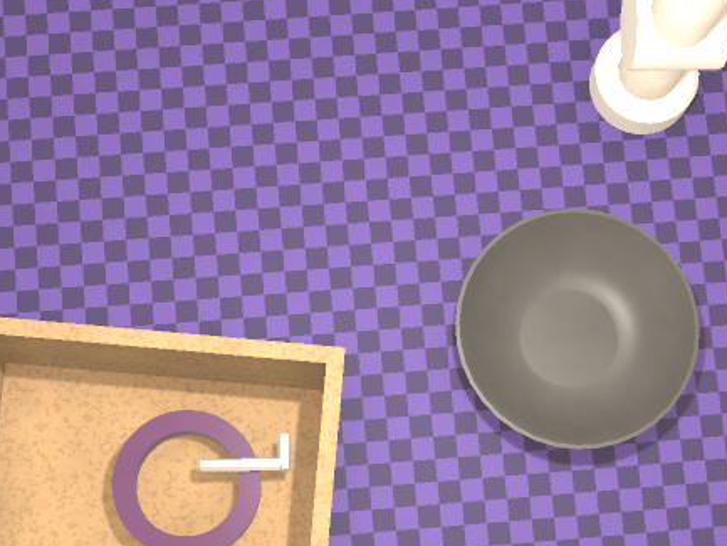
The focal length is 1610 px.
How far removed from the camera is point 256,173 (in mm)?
1239

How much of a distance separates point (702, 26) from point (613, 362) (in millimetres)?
267

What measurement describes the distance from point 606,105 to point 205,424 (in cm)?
38.7

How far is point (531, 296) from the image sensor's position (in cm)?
121.9

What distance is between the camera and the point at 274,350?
1.09 meters

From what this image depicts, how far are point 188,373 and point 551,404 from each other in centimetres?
26.9

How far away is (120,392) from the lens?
1.19m

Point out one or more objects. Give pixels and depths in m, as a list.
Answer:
- hex key (254, 464): 1.153 m
- bowl (576, 328): 1.215 m

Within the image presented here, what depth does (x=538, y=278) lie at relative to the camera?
4.005 ft

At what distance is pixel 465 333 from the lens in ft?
3.87

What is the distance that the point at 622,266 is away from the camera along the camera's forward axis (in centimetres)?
121.4

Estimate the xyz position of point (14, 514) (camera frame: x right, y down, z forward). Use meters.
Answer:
(-0.254, 0.176, 1.170)

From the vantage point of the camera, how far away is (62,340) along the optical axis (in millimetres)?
1084

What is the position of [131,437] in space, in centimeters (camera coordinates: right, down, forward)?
(-16.7, 11.9, 116.2)
